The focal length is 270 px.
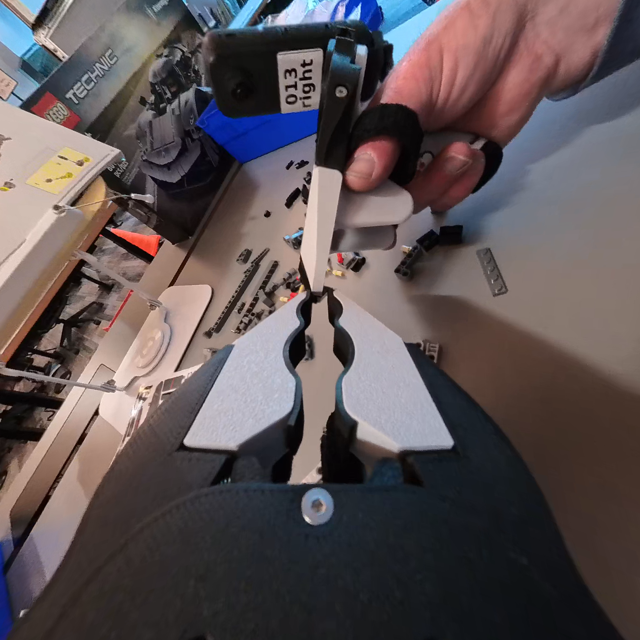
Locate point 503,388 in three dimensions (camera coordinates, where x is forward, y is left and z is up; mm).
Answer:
(157, -107, -40)

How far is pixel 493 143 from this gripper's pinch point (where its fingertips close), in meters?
0.15

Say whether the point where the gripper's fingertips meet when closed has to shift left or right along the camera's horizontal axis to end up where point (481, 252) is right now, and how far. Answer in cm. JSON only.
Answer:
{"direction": "right", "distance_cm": 11.8}

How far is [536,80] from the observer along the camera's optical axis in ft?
0.48

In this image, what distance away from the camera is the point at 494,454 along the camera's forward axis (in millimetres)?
61

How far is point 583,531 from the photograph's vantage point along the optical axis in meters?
0.12

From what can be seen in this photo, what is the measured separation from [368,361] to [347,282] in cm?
18.1

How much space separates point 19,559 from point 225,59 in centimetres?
60.9

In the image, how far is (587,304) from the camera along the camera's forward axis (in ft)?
0.51

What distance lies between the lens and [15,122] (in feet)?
1.02

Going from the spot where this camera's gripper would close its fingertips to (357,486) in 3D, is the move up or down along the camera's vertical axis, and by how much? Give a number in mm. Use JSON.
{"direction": "down", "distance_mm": 48}

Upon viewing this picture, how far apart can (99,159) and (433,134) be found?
37.8 centimetres

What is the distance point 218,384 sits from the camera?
7.9 cm

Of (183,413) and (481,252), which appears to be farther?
(481,252)

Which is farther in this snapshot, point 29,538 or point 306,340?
point 29,538

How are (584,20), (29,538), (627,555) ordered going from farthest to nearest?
(29,538) → (584,20) → (627,555)

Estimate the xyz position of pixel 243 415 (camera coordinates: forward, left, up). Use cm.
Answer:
(7.0, 2.0, -2.5)

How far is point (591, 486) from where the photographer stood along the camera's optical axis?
0.405 feet

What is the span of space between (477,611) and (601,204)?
23.9 cm

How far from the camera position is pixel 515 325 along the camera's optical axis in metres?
0.17

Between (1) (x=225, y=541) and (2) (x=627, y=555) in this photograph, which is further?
(2) (x=627, y=555)

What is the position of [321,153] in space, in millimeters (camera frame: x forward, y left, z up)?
(136, -1, 84)

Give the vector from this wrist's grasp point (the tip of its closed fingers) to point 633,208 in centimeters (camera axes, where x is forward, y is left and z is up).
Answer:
(1.1, -19.0, 5.2)

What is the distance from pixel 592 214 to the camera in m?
0.17

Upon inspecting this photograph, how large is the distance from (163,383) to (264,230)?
251mm

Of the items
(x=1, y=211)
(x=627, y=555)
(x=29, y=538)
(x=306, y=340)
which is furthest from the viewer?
(x=29, y=538)

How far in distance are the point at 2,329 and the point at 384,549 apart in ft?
1.25
